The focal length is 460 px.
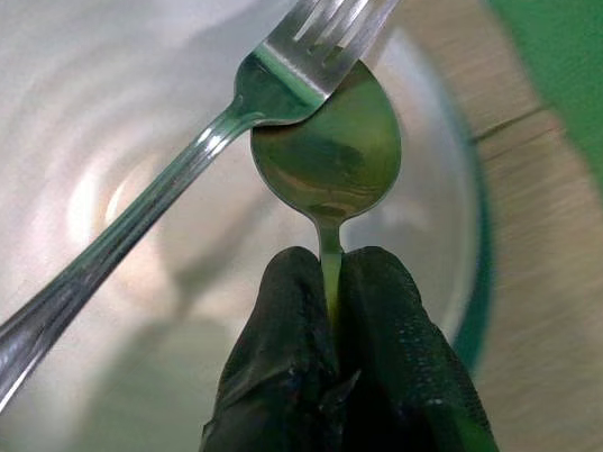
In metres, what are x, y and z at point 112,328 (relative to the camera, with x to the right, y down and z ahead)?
(-0.060, 0.032, 0.142)

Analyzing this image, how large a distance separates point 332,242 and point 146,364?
0.251 feet

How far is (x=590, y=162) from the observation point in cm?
20.1

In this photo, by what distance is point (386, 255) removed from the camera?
9.2cm

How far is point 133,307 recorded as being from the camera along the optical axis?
14.7 cm

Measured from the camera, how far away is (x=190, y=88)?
15.0 centimetres

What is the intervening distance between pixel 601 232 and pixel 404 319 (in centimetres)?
19.1

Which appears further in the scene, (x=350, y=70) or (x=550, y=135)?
(x=550, y=135)

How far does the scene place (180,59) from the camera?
0.146 m

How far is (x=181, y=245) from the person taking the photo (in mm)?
156

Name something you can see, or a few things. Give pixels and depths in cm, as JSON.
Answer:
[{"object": "spoon", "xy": [327, 157], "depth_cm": 12.4}]

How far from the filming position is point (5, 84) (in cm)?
12.5

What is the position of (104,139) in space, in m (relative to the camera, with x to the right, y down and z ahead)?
(-0.066, -0.029, 0.153)

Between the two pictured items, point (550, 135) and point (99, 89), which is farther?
point (550, 135)

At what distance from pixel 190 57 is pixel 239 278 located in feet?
0.244

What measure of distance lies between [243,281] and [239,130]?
0.054m

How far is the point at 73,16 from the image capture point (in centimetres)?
12.7

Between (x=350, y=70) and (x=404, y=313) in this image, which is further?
(x=350, y=70)
